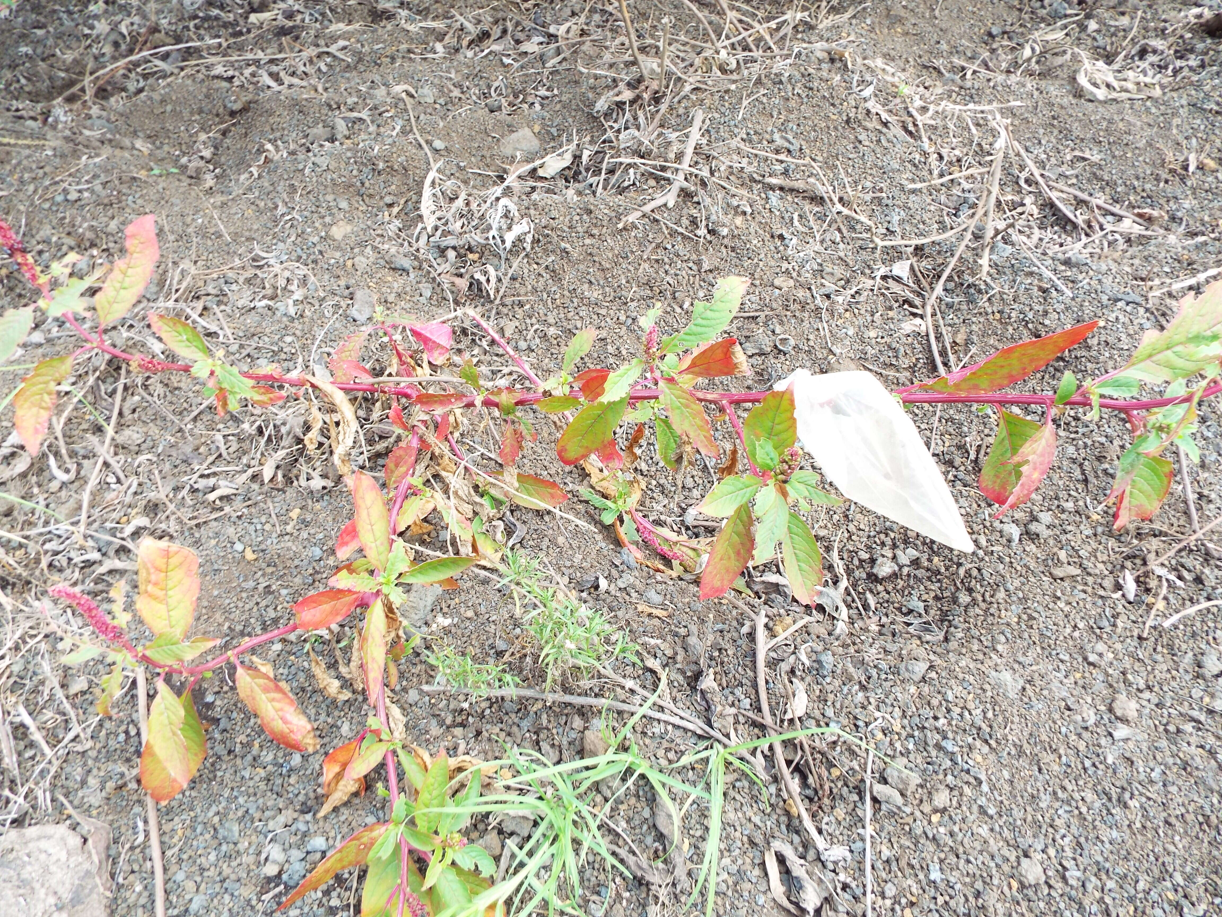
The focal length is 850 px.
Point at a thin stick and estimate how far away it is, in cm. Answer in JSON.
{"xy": [576, 702], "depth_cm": 58.7}
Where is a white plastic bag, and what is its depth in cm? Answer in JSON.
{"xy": [874, 453], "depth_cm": 51.1}
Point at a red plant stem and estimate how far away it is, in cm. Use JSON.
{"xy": [506, 349], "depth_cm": 64.4}
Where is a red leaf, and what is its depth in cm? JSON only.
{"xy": [1009, 363], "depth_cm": 49.2}
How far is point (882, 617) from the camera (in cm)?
64.6
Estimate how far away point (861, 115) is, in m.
0.88
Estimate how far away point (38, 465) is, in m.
0.68
